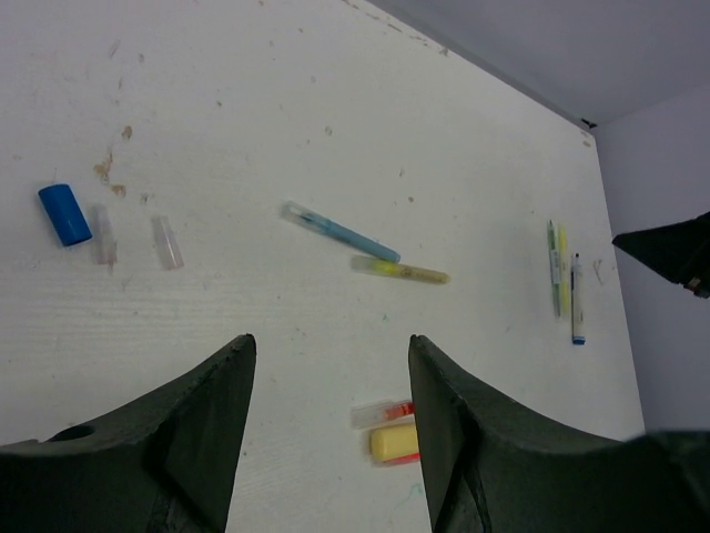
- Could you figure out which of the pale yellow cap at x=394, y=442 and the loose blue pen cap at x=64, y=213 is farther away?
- the pale yellow cap
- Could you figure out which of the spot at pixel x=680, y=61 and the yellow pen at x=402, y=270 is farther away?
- the spot at pixel x=680, y=61
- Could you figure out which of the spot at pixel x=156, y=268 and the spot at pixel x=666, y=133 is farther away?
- the spot at pixel x=666, y=133
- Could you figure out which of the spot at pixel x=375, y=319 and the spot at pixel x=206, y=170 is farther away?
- the spot at pixel x=375, y=319
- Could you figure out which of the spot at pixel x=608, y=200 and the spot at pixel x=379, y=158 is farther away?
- the spot at pixel x=608, y=200
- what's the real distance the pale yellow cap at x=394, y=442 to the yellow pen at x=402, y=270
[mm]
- 147 millimeters
